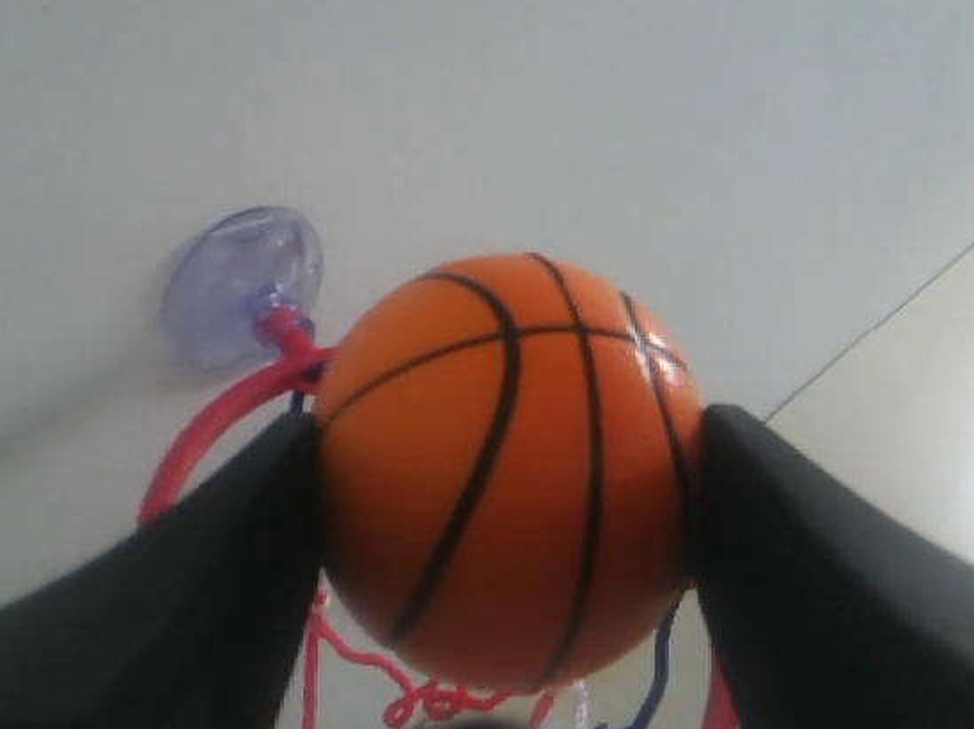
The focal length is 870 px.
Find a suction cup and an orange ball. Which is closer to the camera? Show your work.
Suction cup: pixel (252, 265), depth ≈ 18.1 cm
Orange ball: pixel (508, 410), depth ≈ 10.3 cm
Depths: 10.3 < 18.1
Closer: orange ball
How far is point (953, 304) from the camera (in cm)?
80.2
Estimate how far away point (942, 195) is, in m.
0.675
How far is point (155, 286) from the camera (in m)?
0.168
